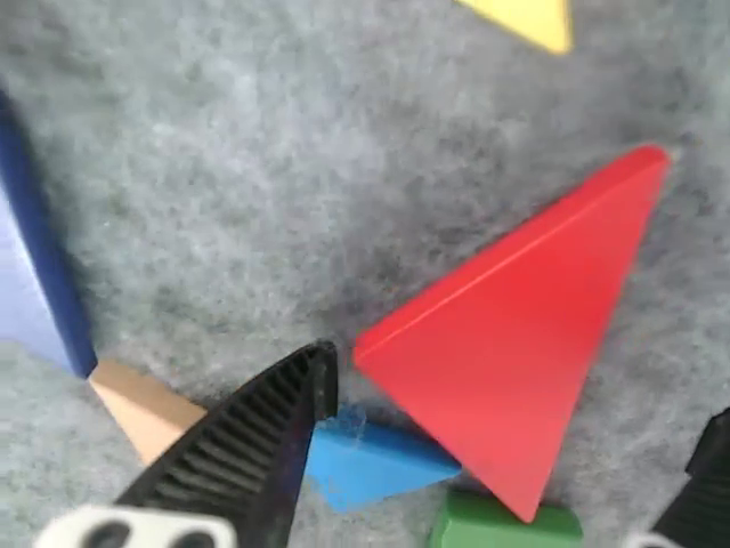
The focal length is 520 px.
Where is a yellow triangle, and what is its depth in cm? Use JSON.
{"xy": [541, 22], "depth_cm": 8.4}
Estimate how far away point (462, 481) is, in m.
0.136
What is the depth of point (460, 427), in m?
0.119
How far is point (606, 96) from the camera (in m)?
0.091
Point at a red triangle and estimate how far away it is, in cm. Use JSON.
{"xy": [485, 359], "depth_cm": 11.0}
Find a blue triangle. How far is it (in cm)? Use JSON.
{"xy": [363, 462], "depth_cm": 12.4}
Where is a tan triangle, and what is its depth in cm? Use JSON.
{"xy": [153, 416], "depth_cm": 11.9}
